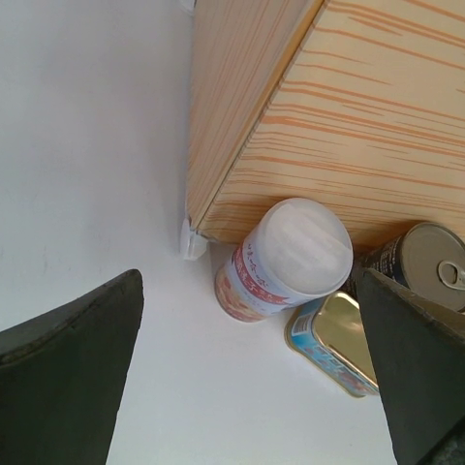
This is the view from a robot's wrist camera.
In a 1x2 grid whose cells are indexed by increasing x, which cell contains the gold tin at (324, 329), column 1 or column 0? column 1
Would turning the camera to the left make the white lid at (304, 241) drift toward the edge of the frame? yes
